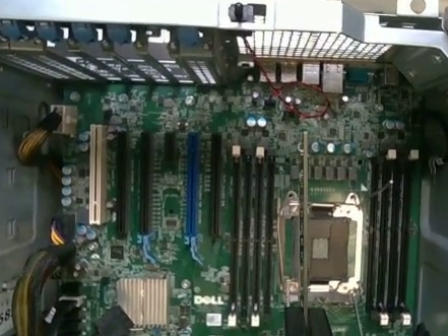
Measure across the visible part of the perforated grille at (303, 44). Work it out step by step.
True span ≈ 10.4 cm
Edge pixels: (249, 42), (388, 48)
Apparent span = sqrt((388 - 249)^2 + (48 - 42)^2) = 139 px
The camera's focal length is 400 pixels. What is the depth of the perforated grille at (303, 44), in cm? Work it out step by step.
Distance from the camera = focal length * true span / apparent span = 400 * 10.4 / 139 = 29.9 cm
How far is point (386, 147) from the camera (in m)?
0.36
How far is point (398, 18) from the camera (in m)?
0.23
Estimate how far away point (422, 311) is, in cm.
36.6
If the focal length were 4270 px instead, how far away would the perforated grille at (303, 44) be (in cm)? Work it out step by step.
Distance from the camera = focal length * true span / apparent span = 4270 * 10.4 / 139 = 319.5 cm
